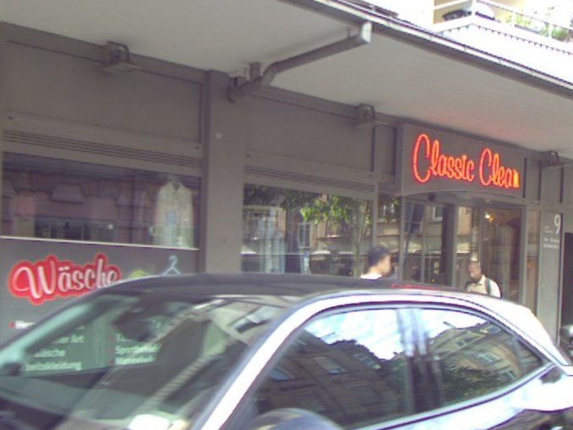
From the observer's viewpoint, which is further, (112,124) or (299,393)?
(112,124)

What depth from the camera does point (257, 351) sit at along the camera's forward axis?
249 cm

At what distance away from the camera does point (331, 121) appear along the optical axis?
10.3 metres

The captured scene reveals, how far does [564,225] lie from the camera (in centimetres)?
1413

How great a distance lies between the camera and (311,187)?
9.96 m

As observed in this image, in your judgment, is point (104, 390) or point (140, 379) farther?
point (140, 379)

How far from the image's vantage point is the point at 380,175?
10896mm

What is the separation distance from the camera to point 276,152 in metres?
9.57

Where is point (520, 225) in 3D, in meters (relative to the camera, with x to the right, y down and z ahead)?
(3.68, 0.18, 13.76)

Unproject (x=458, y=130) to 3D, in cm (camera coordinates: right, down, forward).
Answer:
(231, -108, 1187)

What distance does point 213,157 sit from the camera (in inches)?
348

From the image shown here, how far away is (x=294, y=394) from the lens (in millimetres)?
4435

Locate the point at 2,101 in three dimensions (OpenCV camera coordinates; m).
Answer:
(-2.49, -0.96, 7.24)

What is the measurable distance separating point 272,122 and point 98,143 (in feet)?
7.62

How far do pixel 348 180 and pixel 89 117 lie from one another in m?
3.68

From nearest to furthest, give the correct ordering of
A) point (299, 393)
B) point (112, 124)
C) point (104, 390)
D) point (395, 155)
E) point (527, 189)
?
1. point (104, 390)
2. point (299, 393)
3. point (112, 124)
4. point (395, 155)
5. point (527, 189)

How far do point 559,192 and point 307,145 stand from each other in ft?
19.2

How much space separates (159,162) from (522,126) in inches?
235

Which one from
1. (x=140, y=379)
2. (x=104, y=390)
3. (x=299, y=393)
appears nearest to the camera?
(x=104, y=390)

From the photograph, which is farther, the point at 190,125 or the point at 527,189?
the point at 527,189

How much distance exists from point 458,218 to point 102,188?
7.24 meters

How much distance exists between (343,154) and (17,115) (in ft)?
14.3

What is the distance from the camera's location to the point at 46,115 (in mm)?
7558
